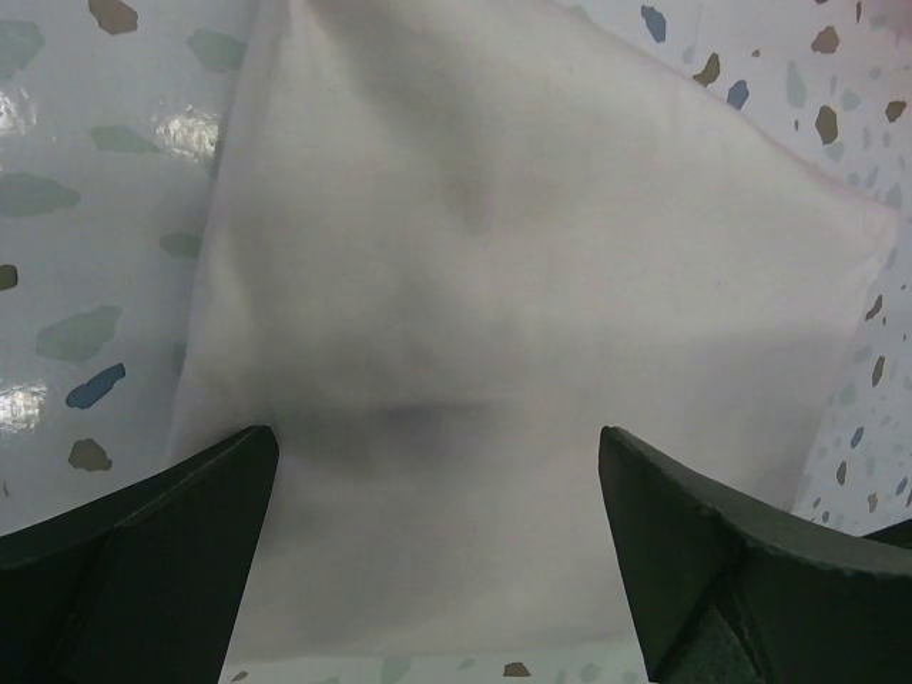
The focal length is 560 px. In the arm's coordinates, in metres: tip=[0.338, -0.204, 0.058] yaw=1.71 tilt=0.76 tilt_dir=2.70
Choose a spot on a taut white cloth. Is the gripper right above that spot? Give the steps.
Taut white cloth: at (499, 241)
Where the gripper would land: (393, 404)
Offset right in the image ≈ 0.038 m
Offset up in the image ≈ 0.050 m
Image right, in the arm's axes = (cos(yaw), sin(yaw)) = (cos(1.71), sin(1.71)) = (-0.139, 0.990)
Image up, in the arm's axes = (-sin(yaw), cos(yaw)) = (-0.990, -0.139)
Move = offset right × image right + offset up × image up = 0.038 × (-0.139, 0.990) + 0.050 × (-0.990, -0.139) = (-0.055, 0.031) m
Goal = tip + move = (0.338, -0.204) + (-0.055, 0.031) = (0.283, -0.173) m
Distance to move = √((-0.055)² + 0.031²) = 0.063 m
Lined up (within 0.02 m)? 0.063 ≥ 0.02, so no
